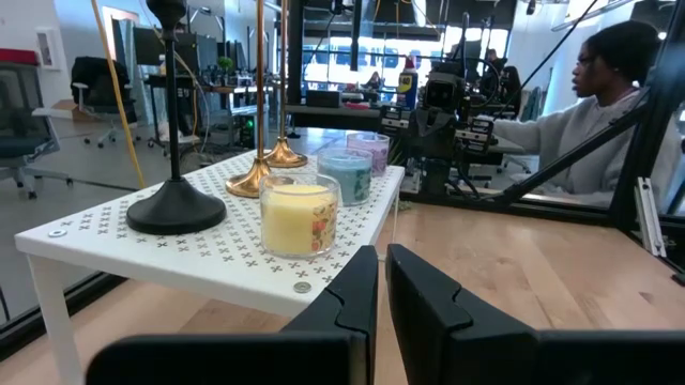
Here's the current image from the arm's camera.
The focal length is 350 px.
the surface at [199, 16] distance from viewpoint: 469 cm
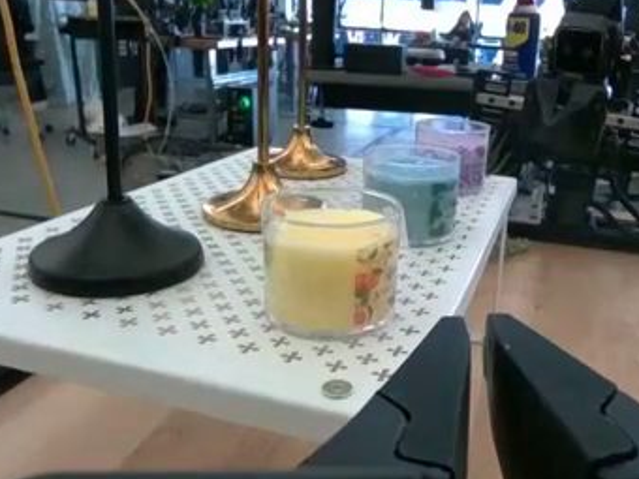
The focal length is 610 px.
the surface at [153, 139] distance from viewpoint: 464 cm
